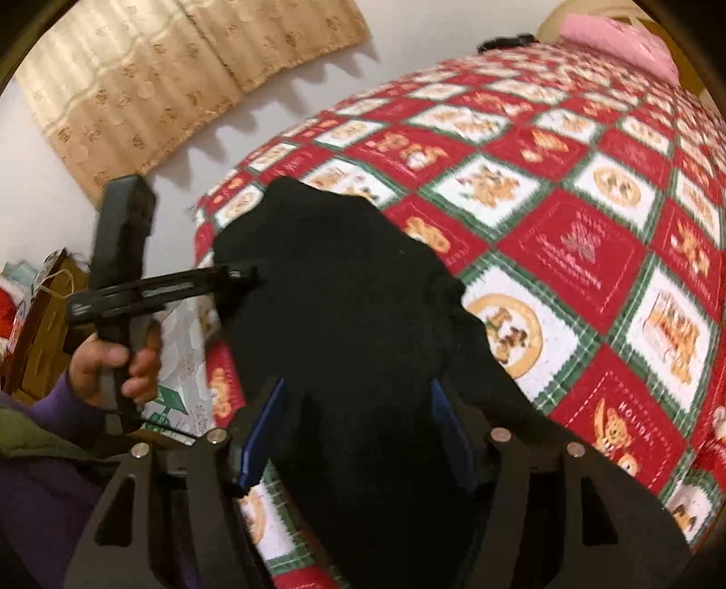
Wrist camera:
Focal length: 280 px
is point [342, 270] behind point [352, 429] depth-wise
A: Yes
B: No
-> A
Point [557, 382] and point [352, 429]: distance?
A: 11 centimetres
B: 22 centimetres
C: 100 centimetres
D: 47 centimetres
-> A
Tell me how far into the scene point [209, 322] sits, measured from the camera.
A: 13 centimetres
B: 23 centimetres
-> B
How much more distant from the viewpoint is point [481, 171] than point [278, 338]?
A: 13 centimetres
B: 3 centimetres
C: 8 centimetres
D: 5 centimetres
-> B
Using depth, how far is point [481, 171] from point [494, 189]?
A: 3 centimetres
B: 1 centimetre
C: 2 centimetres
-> A
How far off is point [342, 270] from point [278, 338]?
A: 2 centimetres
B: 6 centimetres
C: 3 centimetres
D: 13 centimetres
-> B
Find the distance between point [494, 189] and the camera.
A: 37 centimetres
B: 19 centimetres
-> B
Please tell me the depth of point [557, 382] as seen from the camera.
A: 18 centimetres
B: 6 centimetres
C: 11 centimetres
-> C
